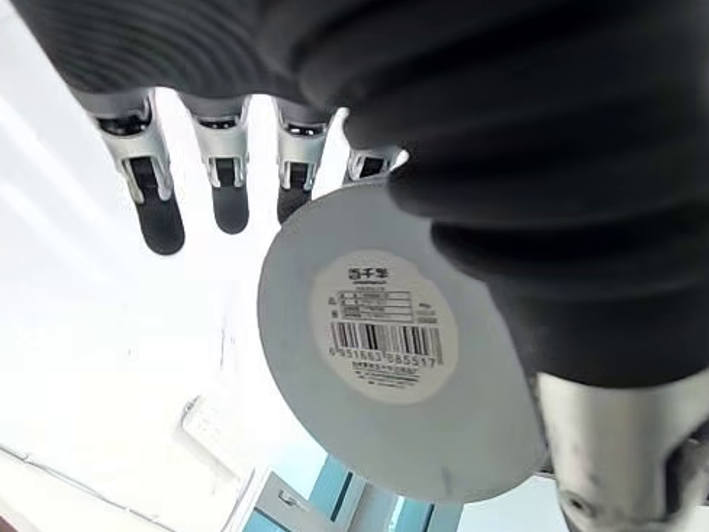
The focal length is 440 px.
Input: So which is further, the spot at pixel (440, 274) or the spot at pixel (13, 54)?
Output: spot at pixel (13, 54)
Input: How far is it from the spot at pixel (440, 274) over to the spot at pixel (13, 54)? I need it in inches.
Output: 24.2
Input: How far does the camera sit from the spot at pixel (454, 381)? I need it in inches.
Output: 5.5
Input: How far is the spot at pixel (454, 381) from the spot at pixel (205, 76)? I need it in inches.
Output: 4.4
